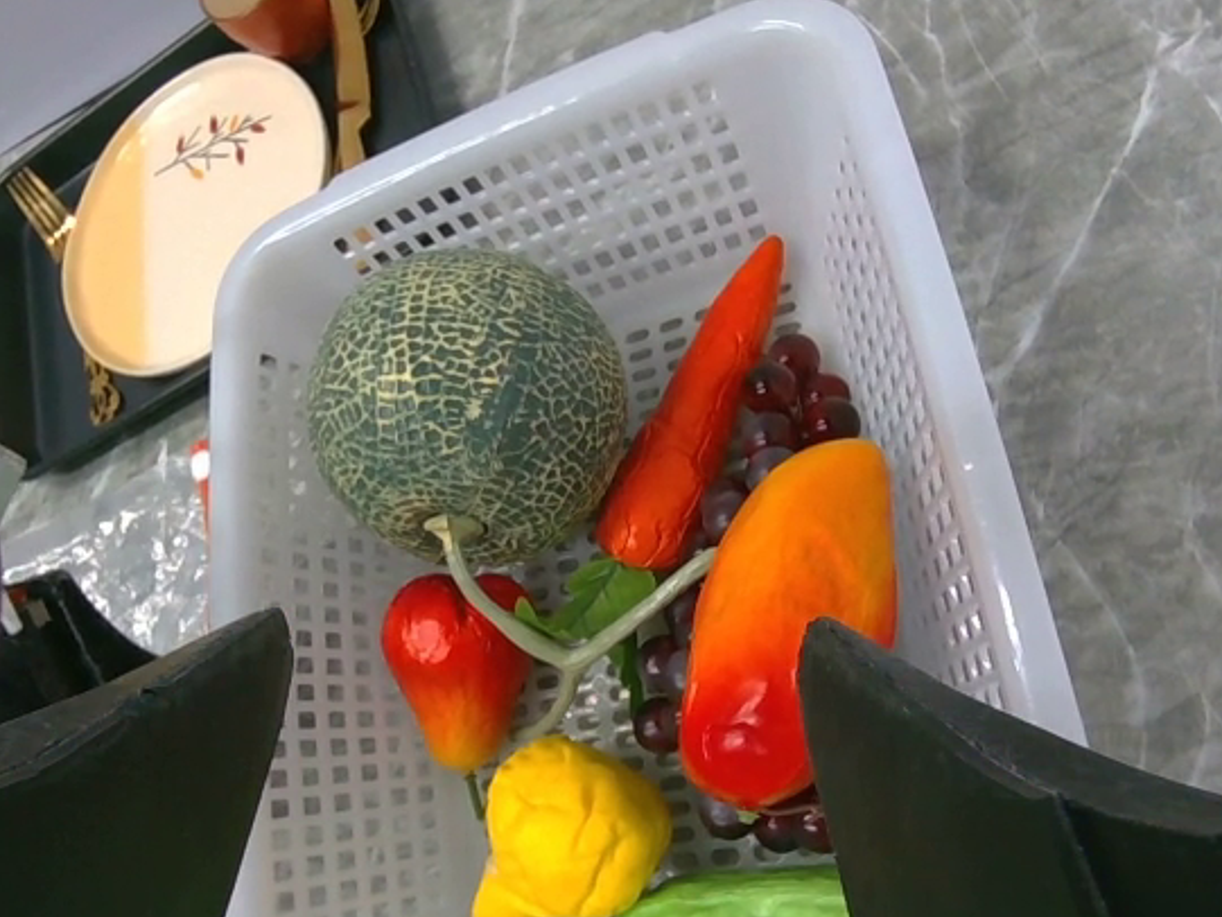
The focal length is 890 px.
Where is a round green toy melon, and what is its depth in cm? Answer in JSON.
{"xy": [468, 382], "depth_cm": 28.2}
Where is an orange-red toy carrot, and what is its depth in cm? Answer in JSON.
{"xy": [678, 450], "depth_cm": 33.6}
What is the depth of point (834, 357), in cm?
34.6
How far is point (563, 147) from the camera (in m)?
0.325
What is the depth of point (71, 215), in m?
0.587
